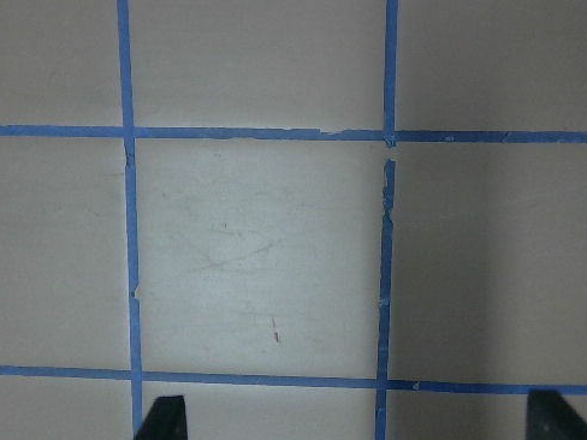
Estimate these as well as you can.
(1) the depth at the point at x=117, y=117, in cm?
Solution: About 51.6 cm from the camera.
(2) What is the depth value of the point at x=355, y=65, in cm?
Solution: Roughly 49.1 cm from the viewpoint.
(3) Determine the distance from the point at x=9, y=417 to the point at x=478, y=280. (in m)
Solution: Estimated: 0.486 m.
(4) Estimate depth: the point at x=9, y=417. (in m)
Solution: It's roughly 0.579 m from the lens.
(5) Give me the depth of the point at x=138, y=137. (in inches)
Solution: 20.4 in from the camera.
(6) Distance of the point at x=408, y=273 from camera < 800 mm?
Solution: Yes.
